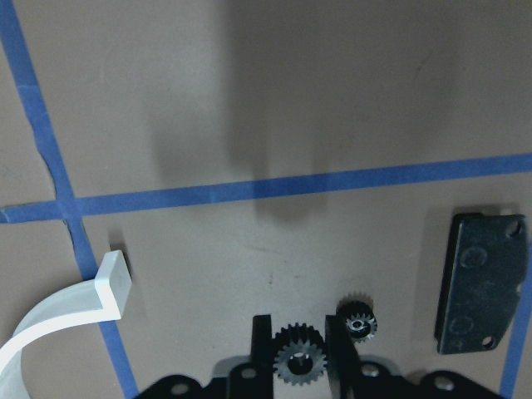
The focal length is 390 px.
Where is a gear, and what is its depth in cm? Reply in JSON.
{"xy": [357, 315], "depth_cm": 21.3}
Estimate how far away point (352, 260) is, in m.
0.21
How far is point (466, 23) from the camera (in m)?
0.16
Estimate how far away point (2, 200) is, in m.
0.19
